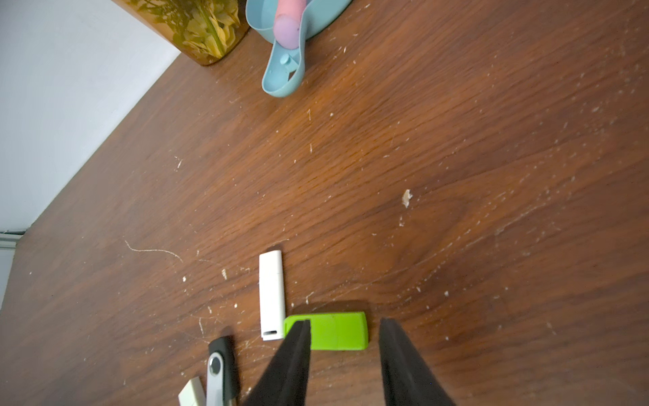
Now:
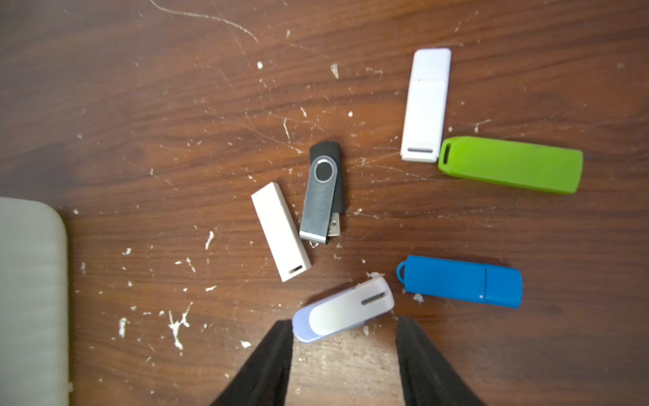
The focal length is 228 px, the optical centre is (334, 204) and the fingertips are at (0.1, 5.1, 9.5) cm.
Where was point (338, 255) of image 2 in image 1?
out of view
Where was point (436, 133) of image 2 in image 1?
[278, 316]
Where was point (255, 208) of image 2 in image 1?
[180, 405]
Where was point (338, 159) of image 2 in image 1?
[226, 351]
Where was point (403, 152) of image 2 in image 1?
[262, 335]
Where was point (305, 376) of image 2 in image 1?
out of view
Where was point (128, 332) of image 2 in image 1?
out of view
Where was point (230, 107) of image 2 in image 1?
[169, 315]
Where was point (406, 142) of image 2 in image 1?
[262, 328]
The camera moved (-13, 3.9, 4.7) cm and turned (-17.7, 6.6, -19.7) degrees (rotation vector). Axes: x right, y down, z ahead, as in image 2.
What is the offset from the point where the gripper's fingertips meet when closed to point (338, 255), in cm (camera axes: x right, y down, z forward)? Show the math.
Match in image 1: out of view, so can't triangulate
Depth ≈ 14.0 cm
Right of the camera ≈ 0.3 cm
Down from the camera ≈ 2.9 cm
Offset = (right, down, depth) - fingertips = (0.3, 2.9, 14.0) - (0.1, 5.1, 9.5) = (0.2, -2.2, 4.5) cm
Is that point where the fingertips would close? no
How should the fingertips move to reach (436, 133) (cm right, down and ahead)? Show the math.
Match in image 1: (278, 316)
Lens distortion: small
Corrected for the turn = (278, 316) rotated by (17.7, -6.6, 19.7) degrees = (234, 214)
Parallax in x = 234 - 436 = -202 px
Pixels from centre = 234 - 334 = -100 px
Depth = (focal length * move right - pixels from centre * move ahead) / parallax = (228 * (-13) - (-100) * 4.7) / (-202) = (-2964 - (-470)) / (-202) = -2494 / (-202) = 12.3 cm
Right of the camera ≈ 5.5 cm
Down from the camera ≈ -3.6 cm
Offset = (right, down, depth) - fingertips = (5.5, -3.6, 12.3) - (0.1, 5.1, 9.5) = (5.4, -8.7, 2.8) cm
Is that point where the fingertips would close? no
